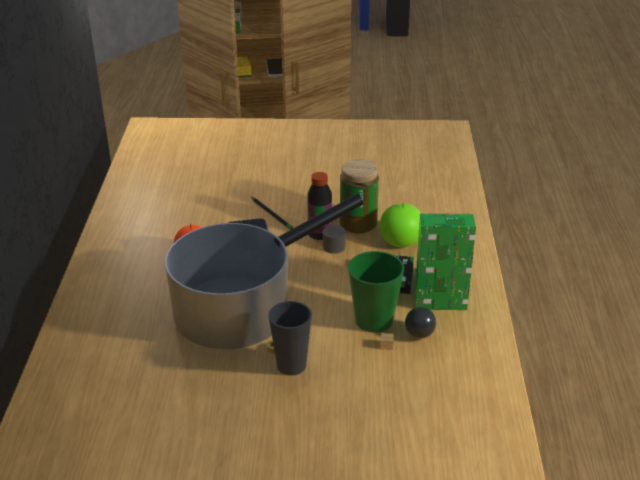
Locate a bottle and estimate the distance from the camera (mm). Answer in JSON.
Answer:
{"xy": [318, 200], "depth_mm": 1721}

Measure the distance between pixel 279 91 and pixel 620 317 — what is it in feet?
5.096

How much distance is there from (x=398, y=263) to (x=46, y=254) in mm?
705

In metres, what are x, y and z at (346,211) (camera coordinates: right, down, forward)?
(0.046, -0.049, 1.619)

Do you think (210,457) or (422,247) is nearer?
(210,457)

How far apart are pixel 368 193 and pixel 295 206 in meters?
0.194

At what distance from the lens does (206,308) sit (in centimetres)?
147.1

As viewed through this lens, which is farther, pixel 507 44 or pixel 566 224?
pixel 507 44

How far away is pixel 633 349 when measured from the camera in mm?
2647

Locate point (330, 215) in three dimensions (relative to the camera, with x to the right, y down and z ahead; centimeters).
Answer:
(1.8, -4.2, 160.6)

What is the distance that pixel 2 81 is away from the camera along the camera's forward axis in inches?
61.24

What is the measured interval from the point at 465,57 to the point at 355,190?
108.35 inches

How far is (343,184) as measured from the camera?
1738 mm

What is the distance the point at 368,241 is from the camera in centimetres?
176.7

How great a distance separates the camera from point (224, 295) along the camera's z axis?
1.451 m

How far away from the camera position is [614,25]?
461.0cm

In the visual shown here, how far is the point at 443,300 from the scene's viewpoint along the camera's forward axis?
1585mm

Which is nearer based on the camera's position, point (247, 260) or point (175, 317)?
point (175, 317)

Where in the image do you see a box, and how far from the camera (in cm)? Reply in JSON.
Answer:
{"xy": [444, 260], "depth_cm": 153.7}
